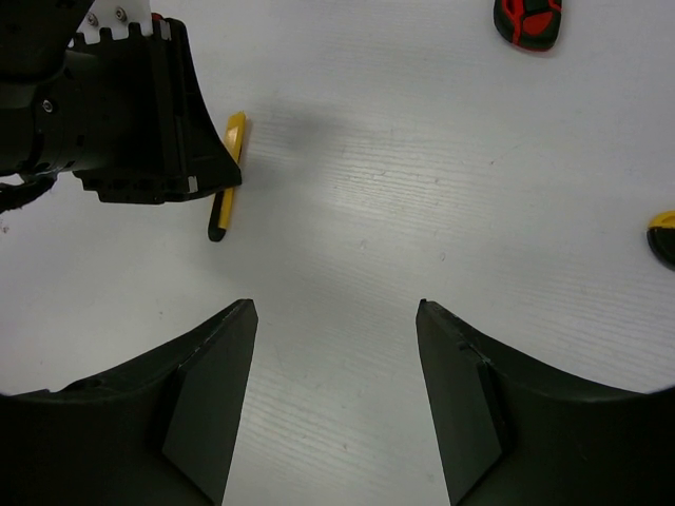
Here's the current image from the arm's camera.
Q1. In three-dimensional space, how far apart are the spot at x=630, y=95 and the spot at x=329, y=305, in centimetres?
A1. 22.1 centimetres.

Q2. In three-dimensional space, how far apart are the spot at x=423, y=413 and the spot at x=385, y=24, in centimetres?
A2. 26.9 centimetres.

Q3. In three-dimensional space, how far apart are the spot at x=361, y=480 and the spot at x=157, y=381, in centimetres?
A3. 21.7 centimetres.

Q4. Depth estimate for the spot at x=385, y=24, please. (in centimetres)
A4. 30.2 centimetres.

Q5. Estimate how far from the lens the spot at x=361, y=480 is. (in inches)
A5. 9.9 inches.

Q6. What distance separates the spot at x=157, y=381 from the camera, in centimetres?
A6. 7.6 centimetres.

